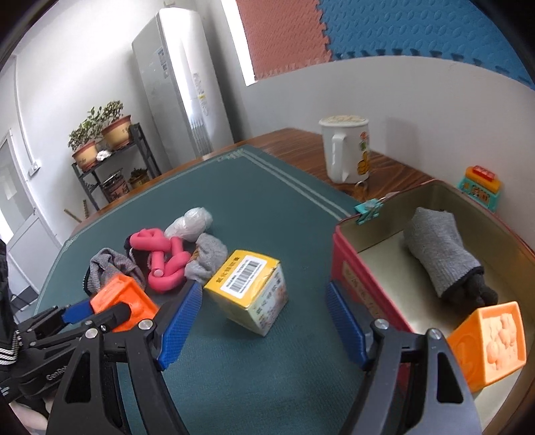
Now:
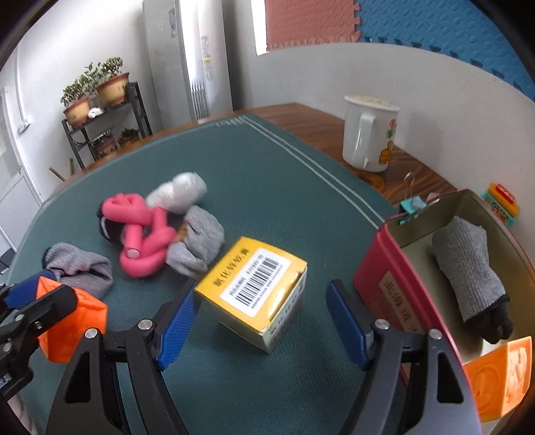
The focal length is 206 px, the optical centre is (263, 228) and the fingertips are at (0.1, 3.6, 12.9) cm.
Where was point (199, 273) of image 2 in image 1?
[207, 279]
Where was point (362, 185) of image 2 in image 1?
[343, 197]
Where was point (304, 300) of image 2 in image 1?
[291, 294]
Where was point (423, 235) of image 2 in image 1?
[400, 229]
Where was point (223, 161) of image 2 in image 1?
[225, 194]
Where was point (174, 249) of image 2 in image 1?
[189, 265]
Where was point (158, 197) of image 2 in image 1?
[174, 229]
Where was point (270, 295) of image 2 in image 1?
[252, 283]
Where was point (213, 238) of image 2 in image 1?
[219, 256]
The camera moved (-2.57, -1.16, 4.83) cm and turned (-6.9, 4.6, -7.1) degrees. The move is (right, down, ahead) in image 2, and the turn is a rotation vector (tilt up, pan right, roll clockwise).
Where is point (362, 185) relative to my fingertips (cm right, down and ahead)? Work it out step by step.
In image 1: (343, 197)
Lens distortion: too large to triangulate
Depth ≈ 23.7 cm
Right of the camera ≈ 12.8 cm
Down from the camera ≈ -5.5 cm
Offset = (right, down, depth) − fingertips = (12.8, -5.5, 23.7) − (0.1, 3.6, 12.9) = (12.7, -9.1, 10.8) cm
Between the fingers? no
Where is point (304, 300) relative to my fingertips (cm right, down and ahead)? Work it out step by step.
In image 1: (291, 294)
Lens distortion: small
Corrected for the turn = (291, 294) rotated by (6.9, -4.6, 7.1) degrees = (267, 269)
Disparity in x = 267 − 304 = -37 px
Pixels from centre = 267 − 263 = 4 px
Depth = (focal length × move right − pixels from centre × move ahead) ÷ disparity = (206 × (-2.57) − 4 × 4.83) ÷ (-37) = (-529.42 − 19.32) ÷ (-37) = -548.74 ÷ (-37) = 14.8 cm
Right of the camera ≈ 3.1 cm
Down from the camera ≈ 5.5 cm
Offset = (right, down, depth) − fingertips = (3.1, 5.5, 14.8) − (0.1, 3.6, 12.9) = (3.0, 1.9, 1.9) cm
Between the fingers? no
